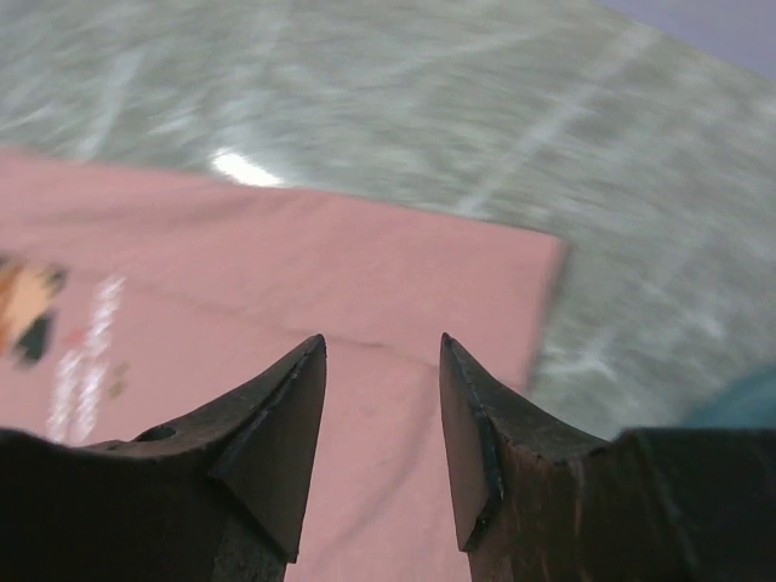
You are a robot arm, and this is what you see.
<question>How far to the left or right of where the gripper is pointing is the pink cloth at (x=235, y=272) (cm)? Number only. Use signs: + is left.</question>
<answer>10.6</answer>
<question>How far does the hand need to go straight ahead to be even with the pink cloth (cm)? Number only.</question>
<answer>13.5</answer>
